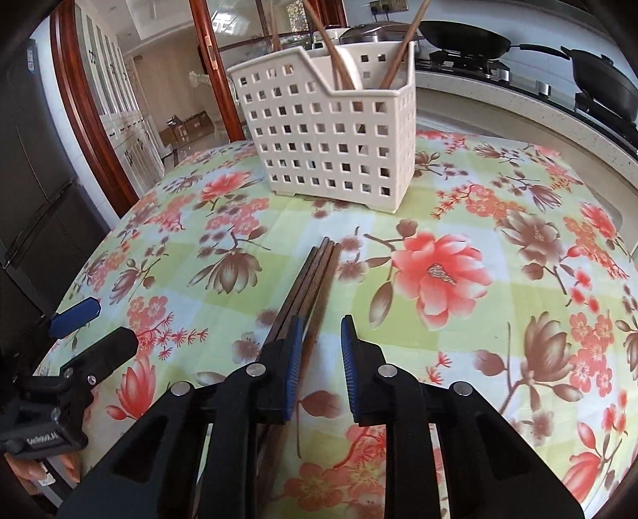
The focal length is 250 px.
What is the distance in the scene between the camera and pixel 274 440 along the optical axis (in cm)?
10.5

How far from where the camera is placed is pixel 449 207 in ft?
0.669

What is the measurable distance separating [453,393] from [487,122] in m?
0.536

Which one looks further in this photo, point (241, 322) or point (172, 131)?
point (172, 131)

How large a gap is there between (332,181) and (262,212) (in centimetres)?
8.0

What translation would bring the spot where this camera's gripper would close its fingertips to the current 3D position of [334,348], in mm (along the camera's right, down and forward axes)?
(7, 13, 9)

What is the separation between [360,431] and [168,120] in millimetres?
6100

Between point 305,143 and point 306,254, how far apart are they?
0.098 metres

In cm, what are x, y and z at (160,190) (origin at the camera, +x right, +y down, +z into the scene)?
(-30.6, -13.9, 38.1)

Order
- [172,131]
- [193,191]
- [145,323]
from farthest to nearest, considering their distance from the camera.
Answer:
[172,131]
[193,191]
[145,323]

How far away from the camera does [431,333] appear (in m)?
0.132

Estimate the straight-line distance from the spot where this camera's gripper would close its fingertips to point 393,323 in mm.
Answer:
45

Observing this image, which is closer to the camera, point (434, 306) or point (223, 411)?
point (223, 411)

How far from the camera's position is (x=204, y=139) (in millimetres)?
3664

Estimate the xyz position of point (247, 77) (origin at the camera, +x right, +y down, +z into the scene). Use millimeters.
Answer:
(-64, -160, 160)

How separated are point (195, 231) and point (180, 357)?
15.1 cm

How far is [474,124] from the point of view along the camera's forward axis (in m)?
0.392

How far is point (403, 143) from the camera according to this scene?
0.169 m

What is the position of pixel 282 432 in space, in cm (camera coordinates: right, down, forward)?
(-2.1, 9.0, 10.8)

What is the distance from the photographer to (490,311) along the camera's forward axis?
13.1 cm

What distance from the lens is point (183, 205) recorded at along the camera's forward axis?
30.3cm

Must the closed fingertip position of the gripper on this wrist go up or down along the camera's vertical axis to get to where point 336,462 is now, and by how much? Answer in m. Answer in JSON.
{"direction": "down", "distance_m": 0.062}

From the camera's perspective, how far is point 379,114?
0.472 ft

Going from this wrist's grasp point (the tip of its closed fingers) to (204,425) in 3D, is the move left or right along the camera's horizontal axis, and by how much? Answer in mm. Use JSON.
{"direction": "left", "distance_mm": 40}

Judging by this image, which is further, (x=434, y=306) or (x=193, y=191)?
(x=193, y=191)

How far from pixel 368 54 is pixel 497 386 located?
0.277m

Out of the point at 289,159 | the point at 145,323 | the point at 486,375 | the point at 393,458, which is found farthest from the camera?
the point at 289,159
